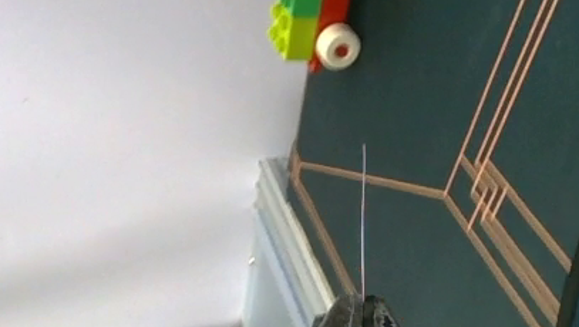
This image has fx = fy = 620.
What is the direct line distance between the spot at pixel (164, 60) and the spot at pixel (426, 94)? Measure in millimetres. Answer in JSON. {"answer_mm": 279}
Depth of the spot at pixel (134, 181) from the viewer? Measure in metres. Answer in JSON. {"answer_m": 0.632}
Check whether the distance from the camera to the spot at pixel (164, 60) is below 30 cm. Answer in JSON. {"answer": false}
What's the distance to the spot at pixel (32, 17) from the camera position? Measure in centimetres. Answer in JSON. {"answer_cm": 50.2}
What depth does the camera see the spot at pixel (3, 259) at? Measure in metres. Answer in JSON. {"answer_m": 0.647}
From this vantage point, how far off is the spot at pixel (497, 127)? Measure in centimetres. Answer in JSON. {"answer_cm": 29.0}
